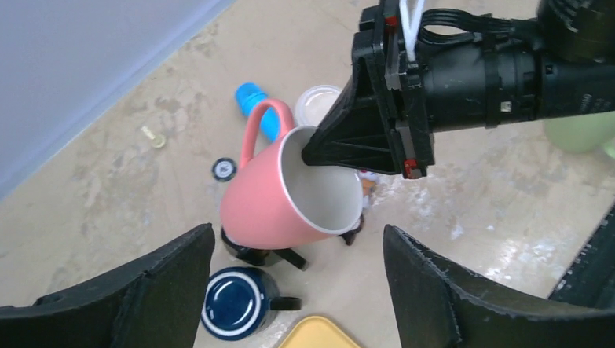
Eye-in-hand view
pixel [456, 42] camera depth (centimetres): 17.7
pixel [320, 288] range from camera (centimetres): 46.7
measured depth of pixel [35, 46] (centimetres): 48.7
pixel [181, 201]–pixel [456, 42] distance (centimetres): 45.6
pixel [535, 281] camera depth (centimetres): 44.4
